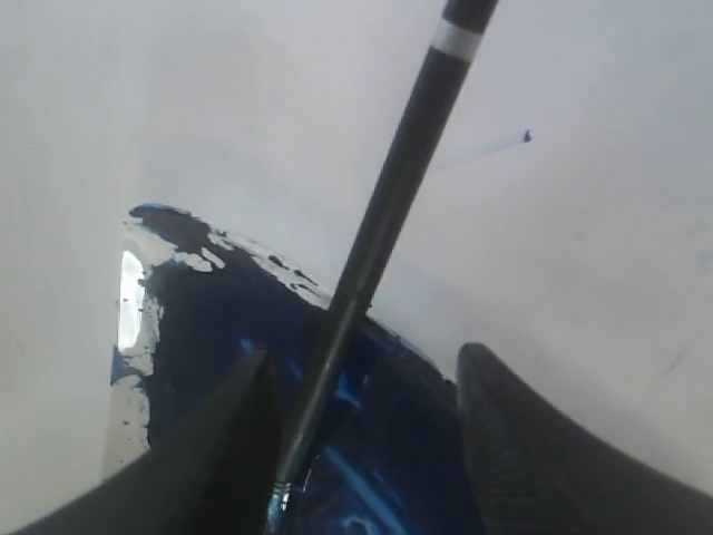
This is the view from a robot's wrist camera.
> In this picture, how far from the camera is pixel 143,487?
I'd say 7.2 cm.
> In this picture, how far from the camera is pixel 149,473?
I'd say 7.6 cm.
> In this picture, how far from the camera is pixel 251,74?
I'd say 19.8 cm.
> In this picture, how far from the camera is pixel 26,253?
I'd say 35.1 cm.
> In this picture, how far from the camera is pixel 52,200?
I'd say 31.1 cm.
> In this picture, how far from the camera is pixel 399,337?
I'd say 19.1 cm.
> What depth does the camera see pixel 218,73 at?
20.8 cm or so.
